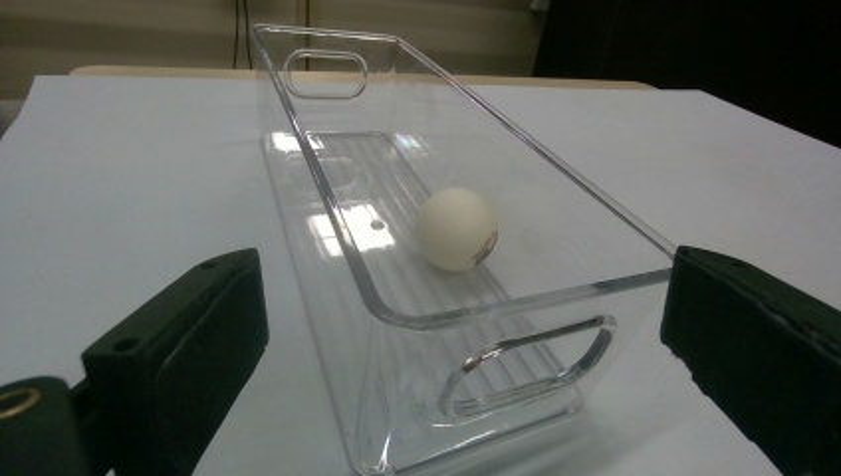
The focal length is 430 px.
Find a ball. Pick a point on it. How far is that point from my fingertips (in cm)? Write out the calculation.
Where the fingertips would meet: at (457, 266), depth ≈ 11.4 cm
Ball: at (457, 231), depth ≈ 19.6 cm
Ahead = object depth − fingertip depth = 19.6 − 11.4 = 8.2 cm
Right of the fingertips ≈ 0.7 cm
Down from the fingertips ≈ -1.1 cm
Straight-line distance = √(ahead² + right² + down²) = √(8.2² + 0.7² + (-1.1)²) = 8.3 cm
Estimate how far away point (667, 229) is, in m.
0.30
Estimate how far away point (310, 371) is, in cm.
16.8
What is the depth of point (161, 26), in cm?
125.7
